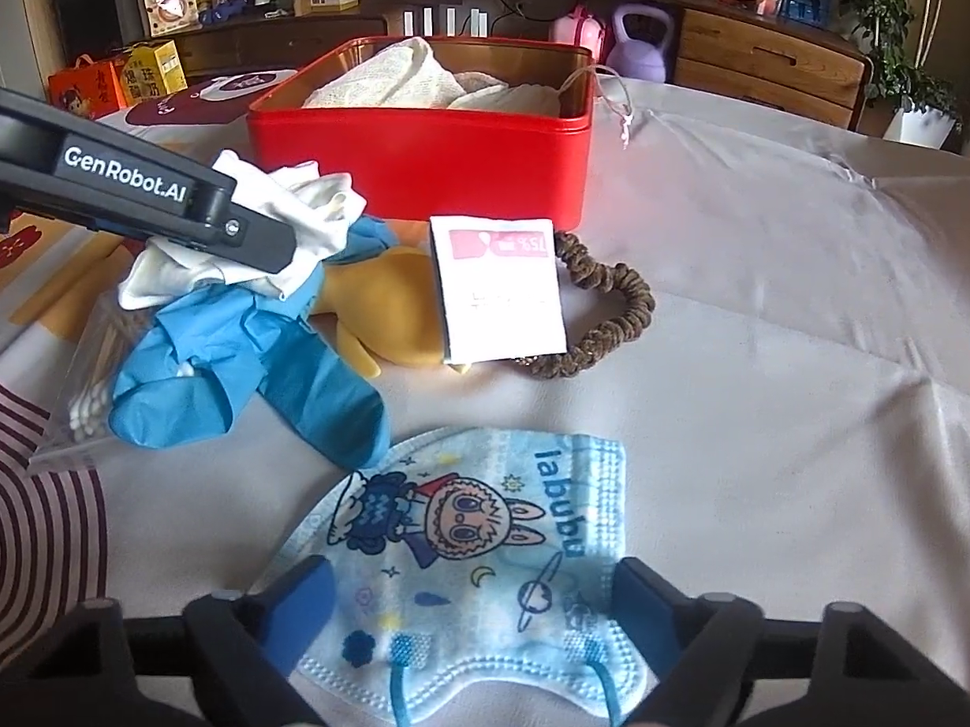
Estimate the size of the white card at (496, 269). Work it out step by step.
True size ≈ 4.7 cm
Opposite edges: (490, 220), (507, 358)
Apparent size = √((507 - 490)² + (358 - 220)²) = 139 px
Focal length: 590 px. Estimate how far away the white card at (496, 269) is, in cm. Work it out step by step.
Distance = focal length · true size / apparent size = 590 · 4.7 / 139 = 19.9 cm
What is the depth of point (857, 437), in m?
0.19
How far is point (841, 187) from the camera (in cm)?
35.2
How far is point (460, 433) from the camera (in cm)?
18.9
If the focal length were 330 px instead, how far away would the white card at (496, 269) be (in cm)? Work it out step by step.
Distance = focal length · true size / apparent size = 330 · 4.7 / 139 = 11.2 cm
